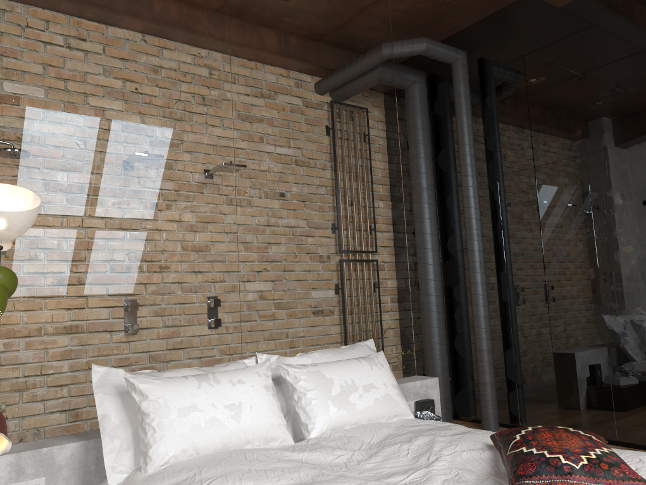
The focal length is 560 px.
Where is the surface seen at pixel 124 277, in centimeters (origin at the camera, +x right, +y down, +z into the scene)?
(-102, 18, 289)

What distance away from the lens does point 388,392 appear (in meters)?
3.04

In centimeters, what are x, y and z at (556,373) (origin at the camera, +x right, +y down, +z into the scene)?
(172, 97, 414)

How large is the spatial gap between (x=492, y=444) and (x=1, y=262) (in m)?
2.32

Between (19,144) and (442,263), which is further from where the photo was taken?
(442,263)

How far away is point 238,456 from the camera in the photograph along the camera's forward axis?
7.49 ft

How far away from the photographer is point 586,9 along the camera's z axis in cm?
402

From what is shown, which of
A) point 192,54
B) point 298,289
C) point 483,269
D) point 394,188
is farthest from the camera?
point 483,269

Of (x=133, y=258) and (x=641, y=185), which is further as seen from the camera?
(x=641, y=185)

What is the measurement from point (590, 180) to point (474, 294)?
3.94 feet

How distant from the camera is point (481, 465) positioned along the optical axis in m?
2.16

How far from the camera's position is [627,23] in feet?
12.4

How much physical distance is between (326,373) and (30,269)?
1523 millimetres

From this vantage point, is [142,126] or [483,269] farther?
[483,269]

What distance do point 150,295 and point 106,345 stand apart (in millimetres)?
330

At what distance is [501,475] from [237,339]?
65.9 inches

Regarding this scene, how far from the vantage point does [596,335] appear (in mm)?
3911

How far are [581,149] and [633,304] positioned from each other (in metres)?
1.14

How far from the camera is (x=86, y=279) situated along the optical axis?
278 cm

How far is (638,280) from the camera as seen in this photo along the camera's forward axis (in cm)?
370

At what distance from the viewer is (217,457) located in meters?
2.29

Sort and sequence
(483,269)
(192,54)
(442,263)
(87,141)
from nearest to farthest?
(87,141) < (192,54) < (483,269) < (442,263)

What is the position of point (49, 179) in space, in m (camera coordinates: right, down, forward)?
(-1.33, -0.31, 2.73)
